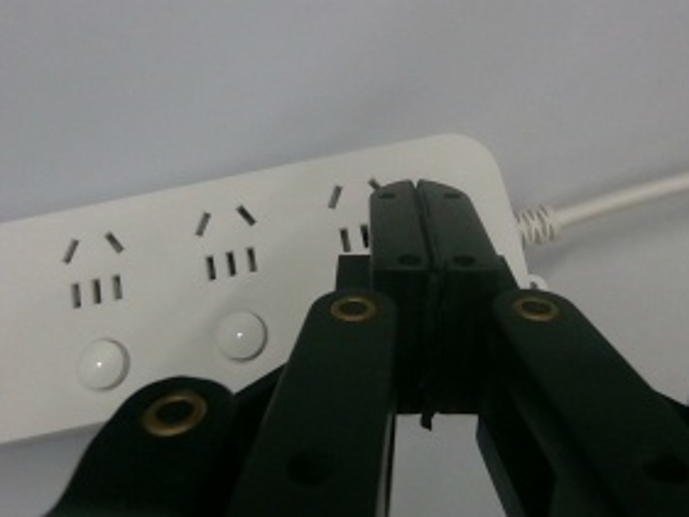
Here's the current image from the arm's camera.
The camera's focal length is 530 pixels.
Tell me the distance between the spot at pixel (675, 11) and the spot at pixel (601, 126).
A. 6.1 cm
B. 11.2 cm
A. 6.1 cm

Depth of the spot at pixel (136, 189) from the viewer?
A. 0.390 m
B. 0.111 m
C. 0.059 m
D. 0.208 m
D. 0.208 m

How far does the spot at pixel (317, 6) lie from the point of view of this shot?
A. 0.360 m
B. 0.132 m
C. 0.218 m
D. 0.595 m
C. 0.218 m

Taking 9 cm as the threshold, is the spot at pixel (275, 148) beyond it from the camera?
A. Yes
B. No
A. Yes

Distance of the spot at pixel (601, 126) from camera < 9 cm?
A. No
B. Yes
A. No

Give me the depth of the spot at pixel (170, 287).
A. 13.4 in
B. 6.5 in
B. 6.5 in

